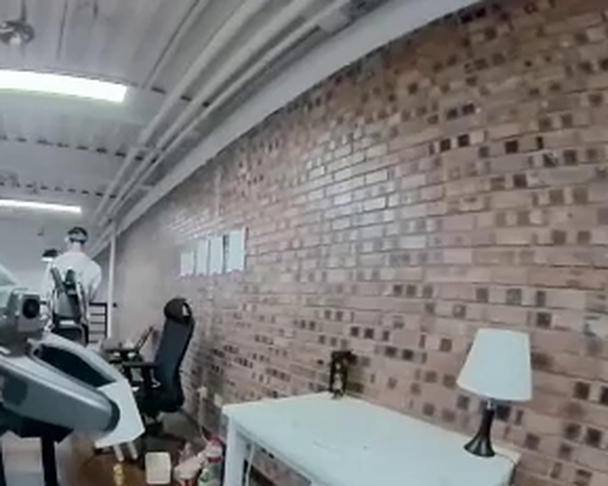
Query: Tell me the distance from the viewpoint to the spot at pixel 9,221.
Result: 3.23 m.
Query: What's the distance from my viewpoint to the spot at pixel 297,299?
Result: 1.62 m.
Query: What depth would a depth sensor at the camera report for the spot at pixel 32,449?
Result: 1.27 m.
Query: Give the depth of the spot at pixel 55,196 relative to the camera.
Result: 3.73 m.
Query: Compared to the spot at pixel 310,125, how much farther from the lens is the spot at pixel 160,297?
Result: 1.37 m.
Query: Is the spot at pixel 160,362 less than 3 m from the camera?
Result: Yes.
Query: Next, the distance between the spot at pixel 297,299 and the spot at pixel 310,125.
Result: 0.93 m.
